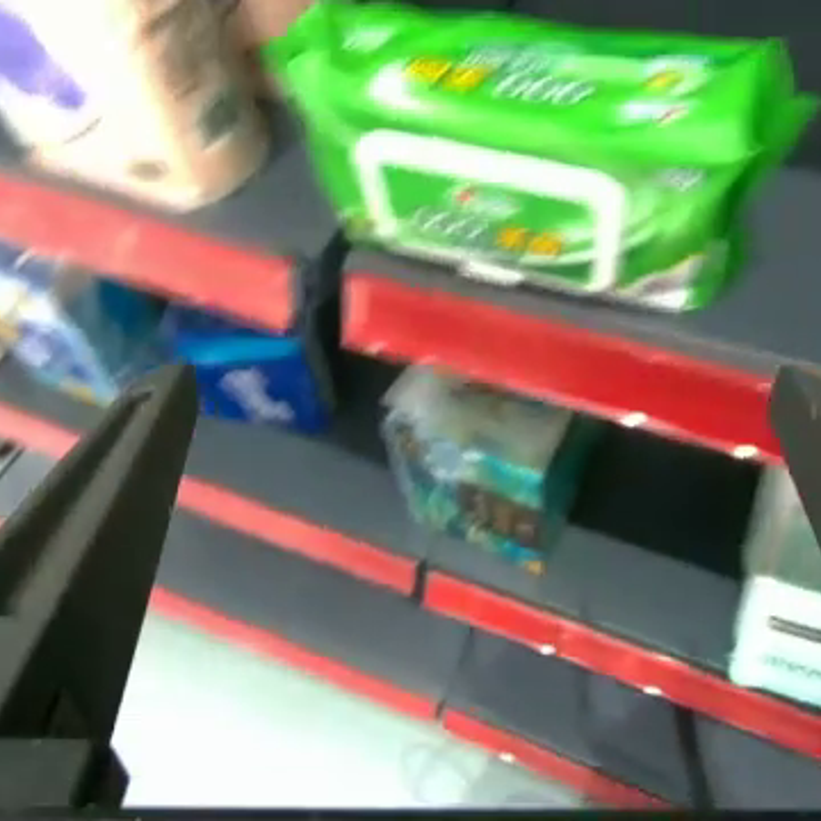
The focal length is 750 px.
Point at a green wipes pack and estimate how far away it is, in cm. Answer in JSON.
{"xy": [537, 149], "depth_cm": 28.2}
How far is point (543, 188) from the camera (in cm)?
29.3
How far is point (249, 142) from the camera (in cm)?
42.1
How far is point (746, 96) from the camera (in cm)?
26.1
